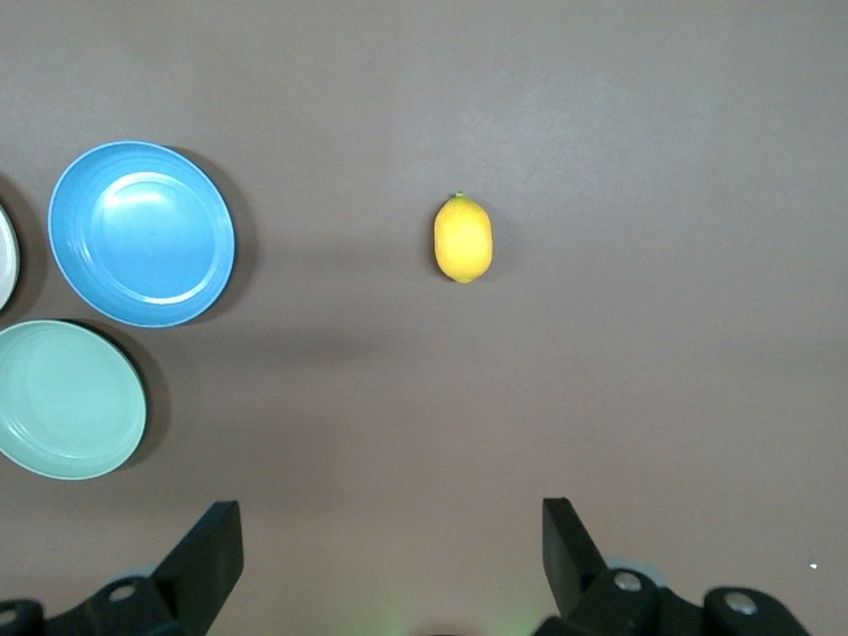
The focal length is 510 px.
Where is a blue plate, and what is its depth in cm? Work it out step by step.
Position in the image: (139, 224)
Edge pixels: (49, 234), (233, 234)
Apparent size = 233 − 49 = 184 px
Real size ≈ 19.5 cm
Distance = focal length × real size / apparent size = 510 × 19.5 / 184 = 54.0 cm
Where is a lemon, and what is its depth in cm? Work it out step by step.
Position in the image: (464, 225)
Edge pixels: (463, 195), (463, 282)
Apparent size = 282 − 195 = 87 px
Real size ≈ 8.9 cm
Distance = focal length × real size / apparent size = 510 × 8.9 / 87 = 52.2 cm
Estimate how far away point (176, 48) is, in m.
0.522
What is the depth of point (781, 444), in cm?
61.5
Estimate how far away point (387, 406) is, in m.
0.611
